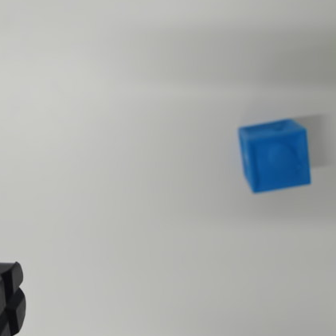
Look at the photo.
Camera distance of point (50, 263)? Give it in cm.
45.1 centimetres
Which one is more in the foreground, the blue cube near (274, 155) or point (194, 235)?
the blue cube near (274, 155)
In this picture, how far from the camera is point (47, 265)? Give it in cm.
45.2 centimetres
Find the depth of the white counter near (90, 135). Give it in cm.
41.2 centimetres
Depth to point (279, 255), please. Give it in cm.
44.2 centimetres
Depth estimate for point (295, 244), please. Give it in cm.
43.8 centimetres
